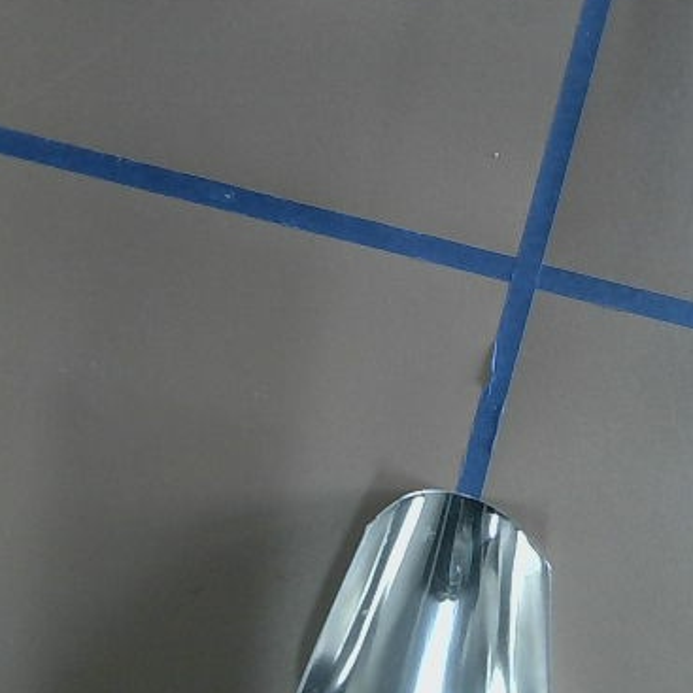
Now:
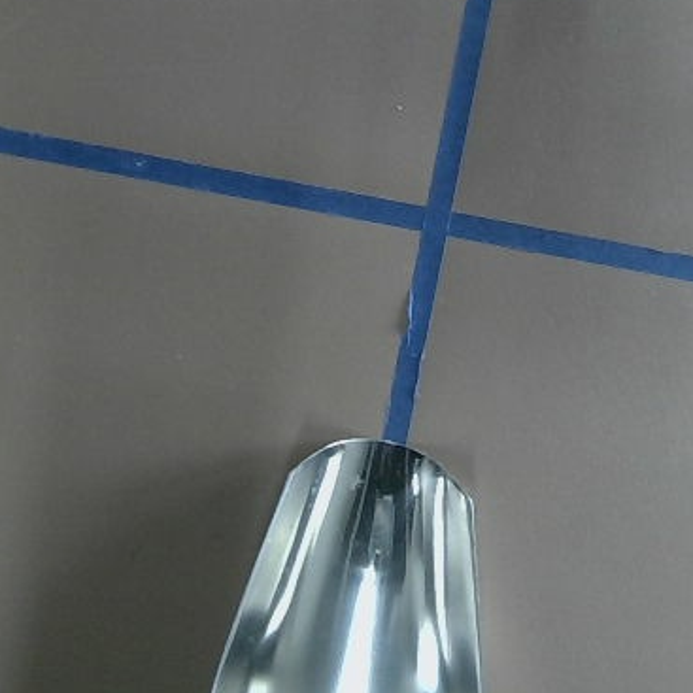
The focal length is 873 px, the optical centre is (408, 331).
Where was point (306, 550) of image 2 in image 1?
[379, 601]
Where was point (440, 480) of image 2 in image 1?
[515, 538]
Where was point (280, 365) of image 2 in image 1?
[358, 409]
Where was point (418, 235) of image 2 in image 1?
[506, 285]
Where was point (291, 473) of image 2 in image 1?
[369, 522]
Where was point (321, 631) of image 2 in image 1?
[388, 685]
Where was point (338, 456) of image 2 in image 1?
[416, 507]
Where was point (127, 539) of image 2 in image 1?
[192, 575]
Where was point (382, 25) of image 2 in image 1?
[484, 69]
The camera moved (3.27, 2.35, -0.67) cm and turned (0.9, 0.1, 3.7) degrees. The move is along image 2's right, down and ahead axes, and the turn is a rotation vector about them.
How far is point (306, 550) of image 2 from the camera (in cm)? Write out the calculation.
In image 1: (379, 601)
Lens distortion: small
Without the rotation = (379, 601) rotated by (-0.9, -0.1, -3.7) degrees = (395, 617)
Disparity in x = 395 - 306 = 89 px
Pixels from centre = 395 - 408 = -13 px
Depth = (focal length * move right - pixels from centre * move ahead) / disparity = (873 * 3.27 - (-13) * (-0.67)) / 89 = (2854.71 - 8.71) / 89 = 2846 / 89 = 32.0 cm
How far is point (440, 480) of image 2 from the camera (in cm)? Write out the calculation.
In image 1: (515, 538)
Lens distortion: small
Without the rotation = (515, 538) rotated by (-0.9, -0.1, -3.7) degrees = (527, 545)
Disparity in x = 527 - 440 = 87 px
Pixels from centre = 527 - 408 = 119 px
Depth = (focal length * move right - pixels from centre * move ahead) / disparity = (873 * 3.27 - 119 * (-0.67)) / 87 = (2854.71 - (-79.73)) / 87 = 2934.44 / 87 = 33.7 cm
